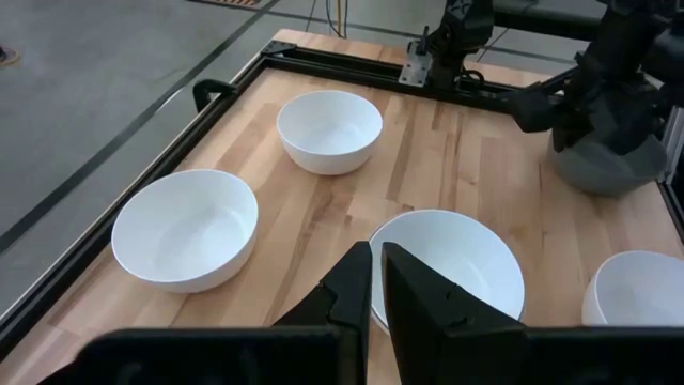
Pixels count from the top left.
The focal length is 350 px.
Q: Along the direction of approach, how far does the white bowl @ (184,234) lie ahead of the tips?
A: Estimated 0.313m.
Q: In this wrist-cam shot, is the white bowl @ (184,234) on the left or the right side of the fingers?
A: For the white bowl @ (184,234), it's left.
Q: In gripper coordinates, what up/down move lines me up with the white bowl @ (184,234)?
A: Move 0.147m down.
